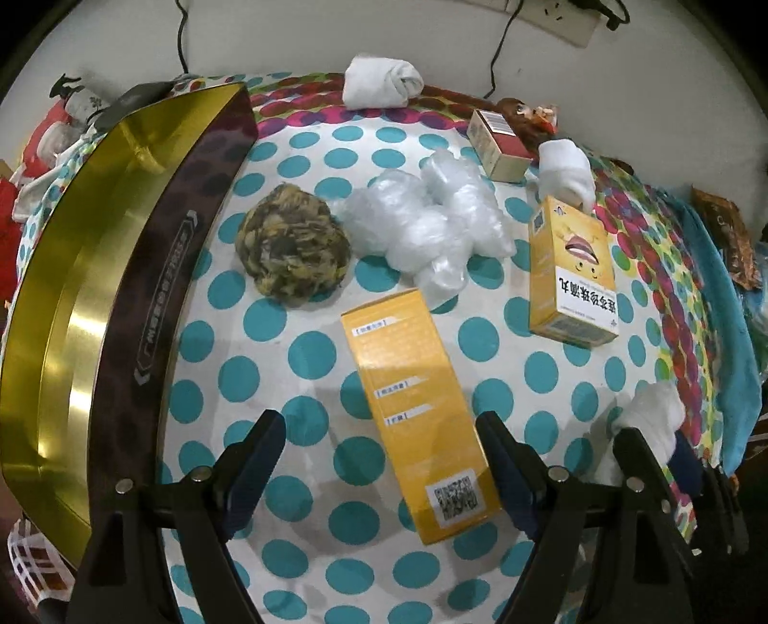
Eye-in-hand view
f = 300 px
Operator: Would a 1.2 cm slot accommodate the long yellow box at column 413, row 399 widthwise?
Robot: No
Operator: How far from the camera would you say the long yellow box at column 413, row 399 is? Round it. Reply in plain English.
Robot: In this image, the depth of the long yellow box at column 413, row 399 is roughly 9 cm.
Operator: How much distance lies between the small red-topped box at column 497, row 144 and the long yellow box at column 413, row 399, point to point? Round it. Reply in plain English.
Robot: From the small red-topped box at column 497, row 144 to the long yellow box at column 413, row 399 it is 18 cm.
